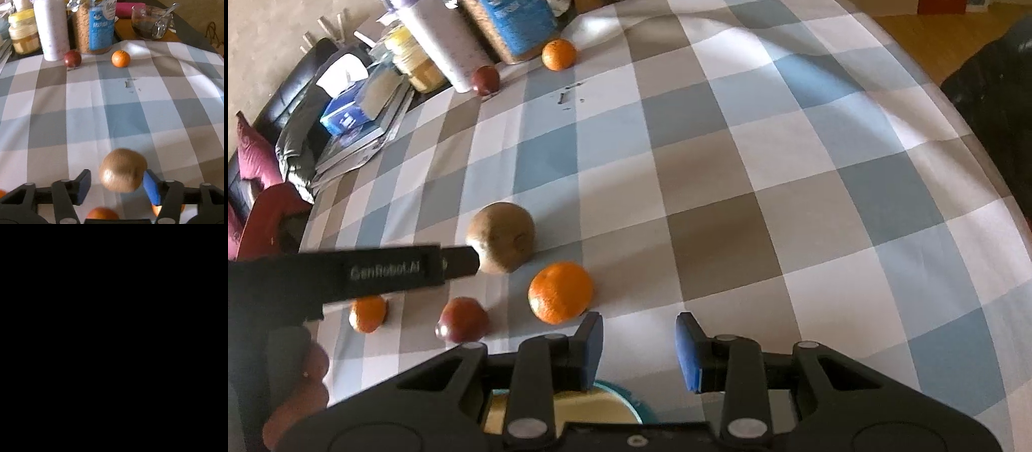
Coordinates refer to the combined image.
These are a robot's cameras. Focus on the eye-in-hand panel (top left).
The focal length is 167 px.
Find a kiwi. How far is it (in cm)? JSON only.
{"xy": [123, 170], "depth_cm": 17.7}
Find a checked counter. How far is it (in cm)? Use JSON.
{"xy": [139, 113], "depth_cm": 27.3}
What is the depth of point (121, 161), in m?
0.182
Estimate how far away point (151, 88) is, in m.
0.305
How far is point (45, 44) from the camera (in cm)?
29.6
